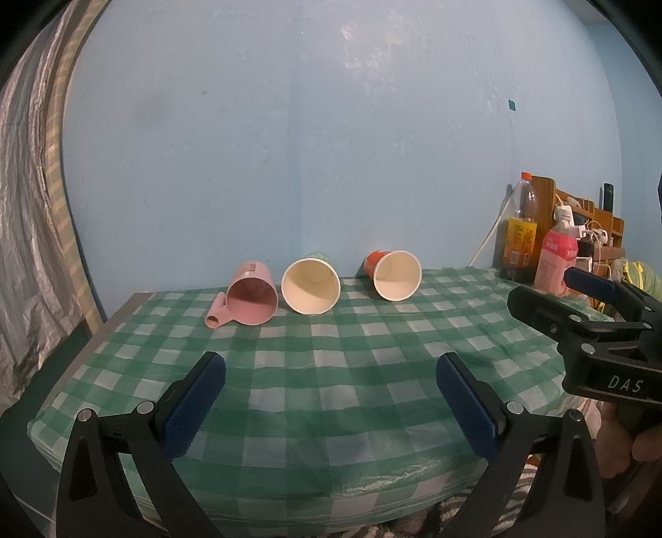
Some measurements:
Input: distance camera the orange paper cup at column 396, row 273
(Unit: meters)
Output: approximately 0.470 m
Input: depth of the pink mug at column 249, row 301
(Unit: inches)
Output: approximately 15.7 in
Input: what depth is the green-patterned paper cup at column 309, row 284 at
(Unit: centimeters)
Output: approximately 41.1 cm
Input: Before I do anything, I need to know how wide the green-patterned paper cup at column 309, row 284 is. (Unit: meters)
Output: approximately 0.087 m
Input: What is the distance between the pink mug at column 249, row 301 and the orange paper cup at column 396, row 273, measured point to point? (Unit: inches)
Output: approximately 10.7 in
